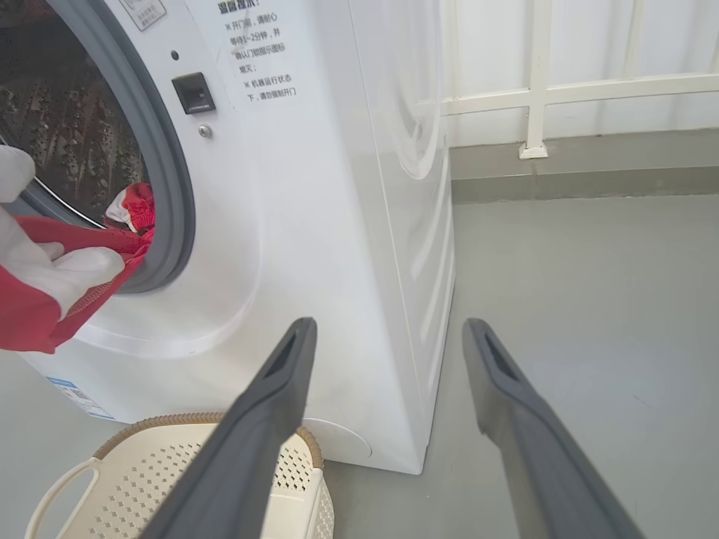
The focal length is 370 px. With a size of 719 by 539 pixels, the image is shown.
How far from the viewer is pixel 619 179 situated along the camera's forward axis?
0.791 meters

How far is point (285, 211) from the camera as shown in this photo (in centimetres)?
23.2

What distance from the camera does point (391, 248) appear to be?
0.912 feet

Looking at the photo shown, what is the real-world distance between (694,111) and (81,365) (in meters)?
1.353

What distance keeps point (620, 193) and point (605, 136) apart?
0.719 ft

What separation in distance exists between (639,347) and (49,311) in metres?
0.663

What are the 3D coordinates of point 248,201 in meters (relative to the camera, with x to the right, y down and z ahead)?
(-0.077, -0.047, 0.257)

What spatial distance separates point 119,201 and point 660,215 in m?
0.967

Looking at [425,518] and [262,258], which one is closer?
[262,258]

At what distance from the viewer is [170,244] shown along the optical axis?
30.9 cm

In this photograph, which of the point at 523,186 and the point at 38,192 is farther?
the point at 523,186

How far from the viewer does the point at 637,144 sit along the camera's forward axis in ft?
2.832

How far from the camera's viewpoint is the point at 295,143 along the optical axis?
201 millimetres

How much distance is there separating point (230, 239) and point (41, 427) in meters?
0.668

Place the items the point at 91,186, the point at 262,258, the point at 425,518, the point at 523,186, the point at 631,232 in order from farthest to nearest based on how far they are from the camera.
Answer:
the point at 523,186 > the point at 631,232 > the point at 91,186 > the point at 425,518 > the point at 262,258

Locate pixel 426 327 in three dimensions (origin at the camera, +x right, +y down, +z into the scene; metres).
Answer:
(0.078, 0.068, 0.423)

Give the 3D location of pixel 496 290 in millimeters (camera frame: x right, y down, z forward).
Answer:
(252, 40, 663)

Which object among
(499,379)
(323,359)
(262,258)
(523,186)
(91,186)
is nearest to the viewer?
(499,379)

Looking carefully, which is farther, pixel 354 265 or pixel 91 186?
pixel 91 186

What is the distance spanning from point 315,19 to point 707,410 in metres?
0.586

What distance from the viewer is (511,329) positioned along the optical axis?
587 millimetres

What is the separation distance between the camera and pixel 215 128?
0.758 ft

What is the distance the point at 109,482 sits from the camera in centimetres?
41.6
